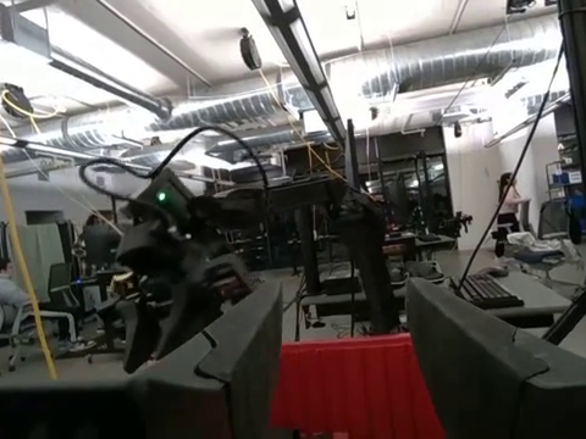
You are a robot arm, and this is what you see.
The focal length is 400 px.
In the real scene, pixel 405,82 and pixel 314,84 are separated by 1.5 m, point to point.
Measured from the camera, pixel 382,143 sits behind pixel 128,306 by 5.0 m.
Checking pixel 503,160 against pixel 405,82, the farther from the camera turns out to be pixel 503,160.
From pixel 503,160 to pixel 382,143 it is 1.6 m.
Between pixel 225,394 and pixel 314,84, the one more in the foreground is pixel 225,394.
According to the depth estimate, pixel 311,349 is 0.6 m from the camera.
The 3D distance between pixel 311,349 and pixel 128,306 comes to 0.3 m.
